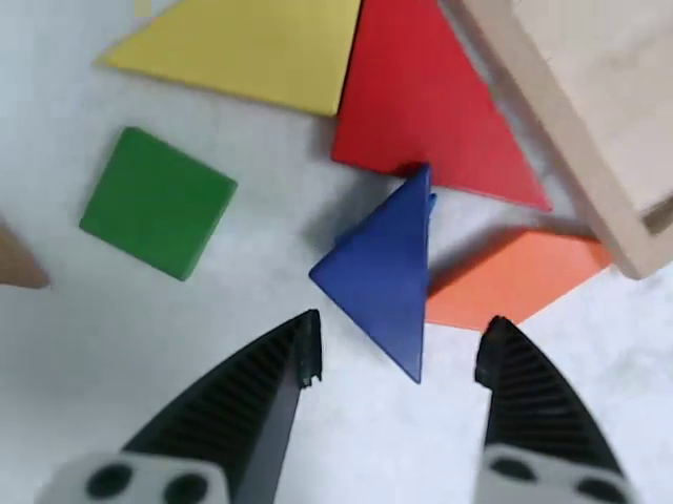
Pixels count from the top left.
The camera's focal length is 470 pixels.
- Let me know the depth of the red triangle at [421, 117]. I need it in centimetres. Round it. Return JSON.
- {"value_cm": 14}
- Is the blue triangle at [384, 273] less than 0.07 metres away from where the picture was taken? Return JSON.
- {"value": false}
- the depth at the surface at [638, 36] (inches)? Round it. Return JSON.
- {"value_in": 5}
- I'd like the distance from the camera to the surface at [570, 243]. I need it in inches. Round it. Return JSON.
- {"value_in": 6}
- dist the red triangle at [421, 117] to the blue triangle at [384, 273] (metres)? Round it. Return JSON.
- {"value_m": 0.05}
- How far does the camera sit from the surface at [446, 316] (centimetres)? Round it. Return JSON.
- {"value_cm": 15}
